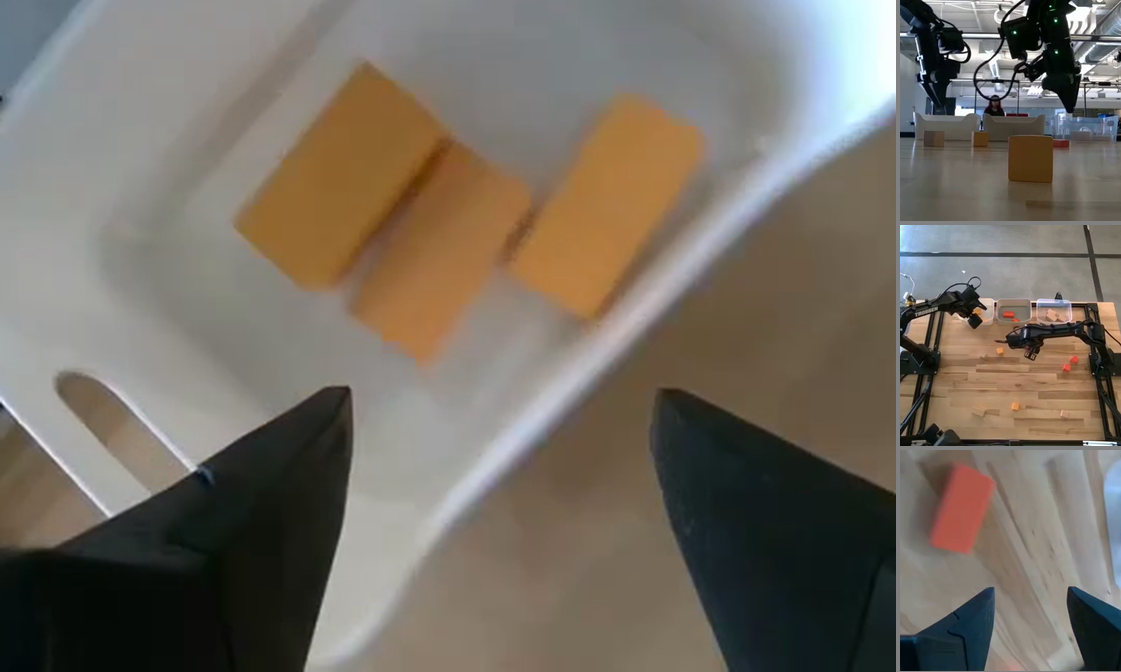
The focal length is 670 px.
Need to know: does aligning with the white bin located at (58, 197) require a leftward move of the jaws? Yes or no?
yes
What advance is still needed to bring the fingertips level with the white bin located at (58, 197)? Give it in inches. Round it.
3
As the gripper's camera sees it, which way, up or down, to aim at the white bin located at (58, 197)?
up
